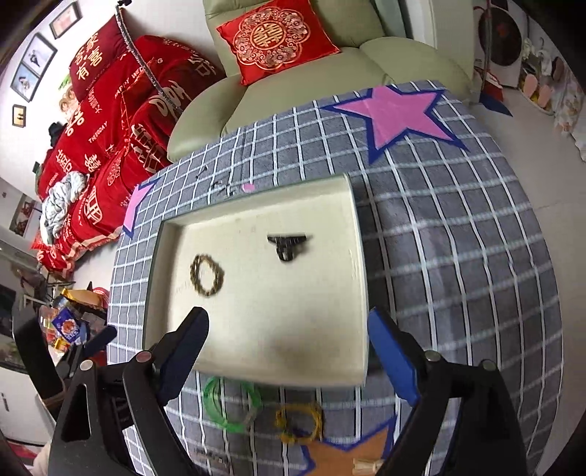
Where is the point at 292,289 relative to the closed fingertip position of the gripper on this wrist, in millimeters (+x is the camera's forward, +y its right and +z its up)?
(110, 4, -6)

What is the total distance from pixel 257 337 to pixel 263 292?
0.052m

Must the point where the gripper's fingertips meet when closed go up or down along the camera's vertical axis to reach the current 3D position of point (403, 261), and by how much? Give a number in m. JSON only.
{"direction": "up", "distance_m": 0.025}

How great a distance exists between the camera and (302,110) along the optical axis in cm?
34.8

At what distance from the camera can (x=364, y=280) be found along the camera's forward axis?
0.186 metres

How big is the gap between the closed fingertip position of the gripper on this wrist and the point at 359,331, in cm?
10.7

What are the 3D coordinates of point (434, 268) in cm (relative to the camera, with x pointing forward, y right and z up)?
(19.1, 14.9, -1.8)

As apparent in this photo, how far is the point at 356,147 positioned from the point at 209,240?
0.246 m

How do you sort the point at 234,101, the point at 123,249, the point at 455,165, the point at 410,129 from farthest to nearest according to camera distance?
the point at 234,101 > the point at 123,249 > the point at 410,129 > the point at 455,165

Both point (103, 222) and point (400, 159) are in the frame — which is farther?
point (103, 222)

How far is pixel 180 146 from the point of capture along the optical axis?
0.628 meters

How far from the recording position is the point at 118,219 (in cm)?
114.9

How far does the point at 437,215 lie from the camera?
207mm

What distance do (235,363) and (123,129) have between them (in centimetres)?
117.4

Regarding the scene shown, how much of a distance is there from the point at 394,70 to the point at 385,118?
0.353 meters

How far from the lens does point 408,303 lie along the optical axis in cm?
19.2

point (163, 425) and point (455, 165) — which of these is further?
point (455, 165)

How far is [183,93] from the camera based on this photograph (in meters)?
0.835

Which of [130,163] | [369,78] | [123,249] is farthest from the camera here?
[130,163]

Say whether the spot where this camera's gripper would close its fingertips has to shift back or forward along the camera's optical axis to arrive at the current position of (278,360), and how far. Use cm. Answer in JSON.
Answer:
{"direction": "forward", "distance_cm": 8.8}

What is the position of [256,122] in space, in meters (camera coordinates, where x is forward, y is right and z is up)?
(0.381, -0.059, 0.245)

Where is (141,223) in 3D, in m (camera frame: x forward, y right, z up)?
(0.414, -0.316, 0.058)

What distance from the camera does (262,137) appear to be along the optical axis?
356mm

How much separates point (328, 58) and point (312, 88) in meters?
0.233

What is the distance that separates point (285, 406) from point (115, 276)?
44.2 centimetres

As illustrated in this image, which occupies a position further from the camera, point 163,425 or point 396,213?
point 396,213

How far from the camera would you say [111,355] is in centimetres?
32.5
